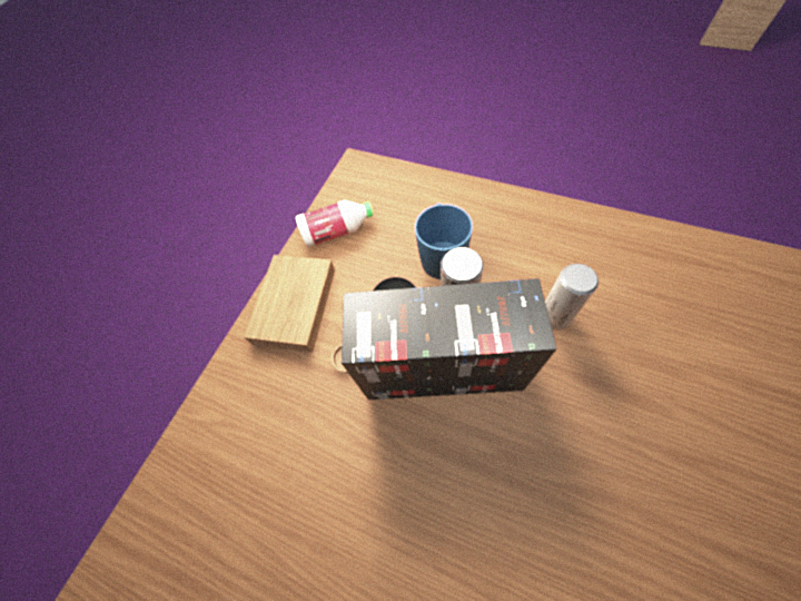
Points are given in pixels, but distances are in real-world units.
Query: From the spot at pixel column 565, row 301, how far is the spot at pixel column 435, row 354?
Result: 0.244 metres
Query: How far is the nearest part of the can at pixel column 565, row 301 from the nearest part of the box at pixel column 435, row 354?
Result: 0.057 metres
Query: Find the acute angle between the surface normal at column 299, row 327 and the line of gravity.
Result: 0 deg
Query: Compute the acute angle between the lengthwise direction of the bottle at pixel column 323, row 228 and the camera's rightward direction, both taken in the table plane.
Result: 20 deg
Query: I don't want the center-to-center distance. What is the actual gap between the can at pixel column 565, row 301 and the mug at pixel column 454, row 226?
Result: 0.153 metres
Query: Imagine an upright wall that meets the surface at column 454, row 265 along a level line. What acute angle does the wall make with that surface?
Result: 90 deg
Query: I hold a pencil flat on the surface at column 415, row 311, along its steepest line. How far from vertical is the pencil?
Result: 90 deg
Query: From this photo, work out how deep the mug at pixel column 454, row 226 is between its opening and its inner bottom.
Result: 0.100 metres
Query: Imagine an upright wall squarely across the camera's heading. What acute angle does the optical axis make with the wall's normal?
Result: 62 deg
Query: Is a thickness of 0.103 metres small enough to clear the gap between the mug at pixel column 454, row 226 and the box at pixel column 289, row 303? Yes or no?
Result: yes
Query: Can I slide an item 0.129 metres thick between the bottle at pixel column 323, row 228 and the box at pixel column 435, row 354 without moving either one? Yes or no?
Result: yes
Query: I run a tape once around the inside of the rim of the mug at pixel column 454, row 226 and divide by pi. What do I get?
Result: 0.093 metres
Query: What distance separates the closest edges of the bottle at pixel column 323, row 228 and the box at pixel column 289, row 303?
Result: 0.034 metres
